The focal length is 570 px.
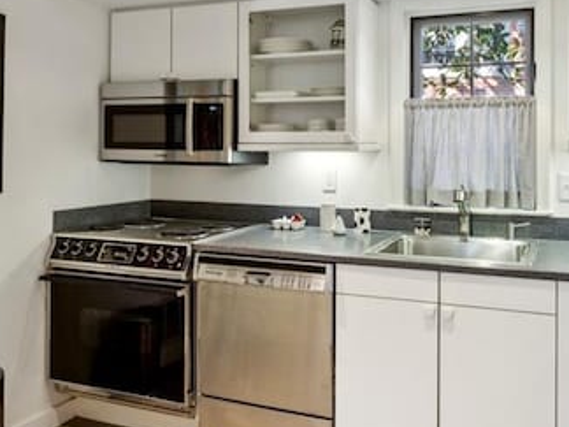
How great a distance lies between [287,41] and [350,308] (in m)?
1.37

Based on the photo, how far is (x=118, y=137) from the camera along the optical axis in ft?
10.6

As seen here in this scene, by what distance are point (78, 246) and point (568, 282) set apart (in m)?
2.26

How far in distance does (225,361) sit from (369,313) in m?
0.72

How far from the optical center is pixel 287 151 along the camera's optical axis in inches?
122

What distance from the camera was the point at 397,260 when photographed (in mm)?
2311

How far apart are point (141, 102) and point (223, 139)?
527mm

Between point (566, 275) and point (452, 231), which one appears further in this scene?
point (452, 231)

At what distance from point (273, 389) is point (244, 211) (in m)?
1.11

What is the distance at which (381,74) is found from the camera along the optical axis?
2924 mm

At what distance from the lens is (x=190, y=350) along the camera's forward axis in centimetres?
279

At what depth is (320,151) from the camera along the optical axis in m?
3.05

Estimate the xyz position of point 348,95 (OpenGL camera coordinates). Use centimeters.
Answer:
(31, 57, -270)

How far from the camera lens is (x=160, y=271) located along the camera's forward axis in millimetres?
2786

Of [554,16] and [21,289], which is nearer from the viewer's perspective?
[554,16]

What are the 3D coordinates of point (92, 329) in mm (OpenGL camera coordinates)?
(-904, -543, -2994)

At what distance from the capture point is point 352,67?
8.78 ft

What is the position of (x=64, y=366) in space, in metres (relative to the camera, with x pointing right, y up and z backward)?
(-1.07, -0.74, -3.11)

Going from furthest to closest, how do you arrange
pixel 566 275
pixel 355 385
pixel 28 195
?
1. pixel 28 195
2. pixel 355 385
3. pixel 566 275

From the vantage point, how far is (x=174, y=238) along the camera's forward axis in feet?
9.44

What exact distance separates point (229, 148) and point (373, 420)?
146cm

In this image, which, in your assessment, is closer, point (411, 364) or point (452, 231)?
point (411, 364)

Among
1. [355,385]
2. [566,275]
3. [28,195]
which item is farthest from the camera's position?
[28,195]
